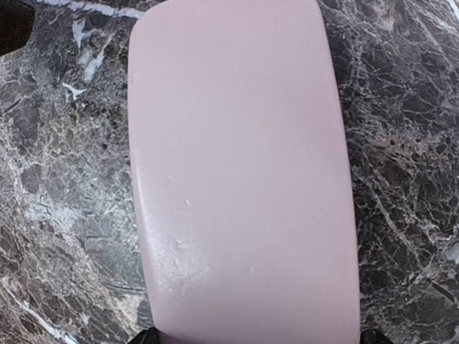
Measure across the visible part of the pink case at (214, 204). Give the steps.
True size ≈ 6.6 cm
Edge pixels: (136, 212), (351, 190)
Size in the image = √((351 − 136)² + (212 − 190)²) = 216 px
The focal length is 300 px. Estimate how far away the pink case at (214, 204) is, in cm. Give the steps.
Distance from the camera = focal length × true size / size in the image = 300 × 6.6 / 216 = 9.2 cm
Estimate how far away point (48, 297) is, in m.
0.12
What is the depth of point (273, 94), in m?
0.08
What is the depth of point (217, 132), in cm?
8.4
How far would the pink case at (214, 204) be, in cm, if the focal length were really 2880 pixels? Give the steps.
Distance from the camera = focal length × true size / size in the image = 2880 × 6.6 / 216 = 88.0 cm
